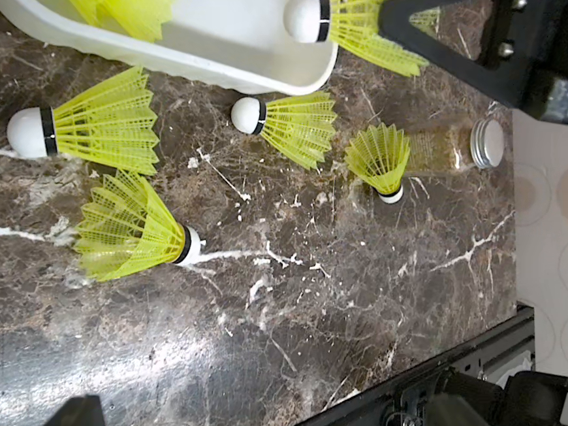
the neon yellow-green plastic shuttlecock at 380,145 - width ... 61 millimeters.
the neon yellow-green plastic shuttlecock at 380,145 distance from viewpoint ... 443 millimeters.
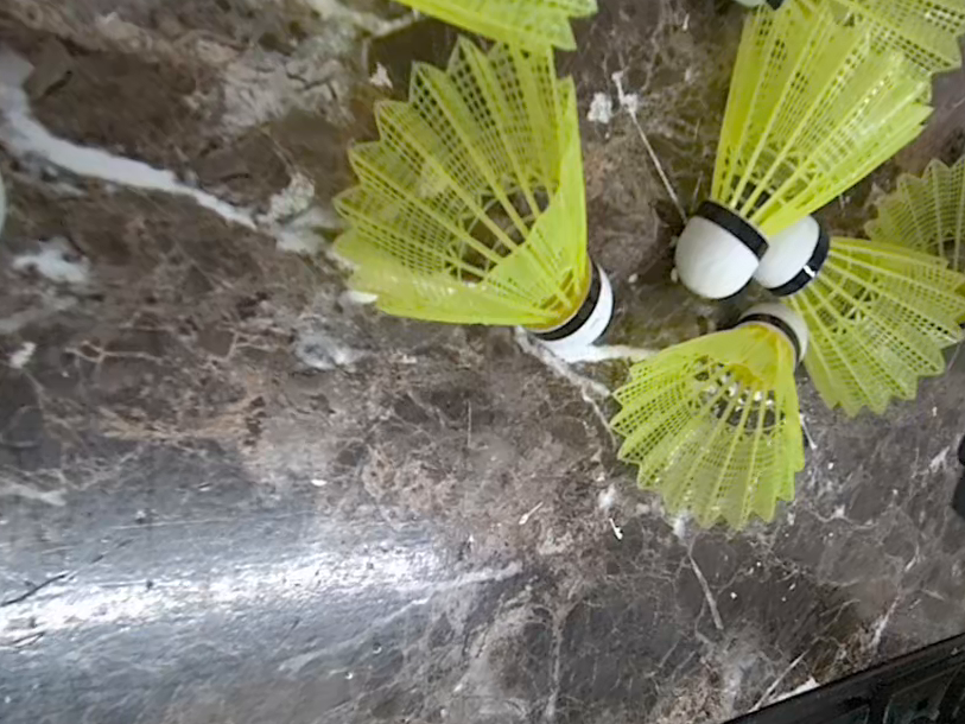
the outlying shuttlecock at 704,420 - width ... 59 millimeters.
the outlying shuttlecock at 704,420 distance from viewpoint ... 269 millimeters.
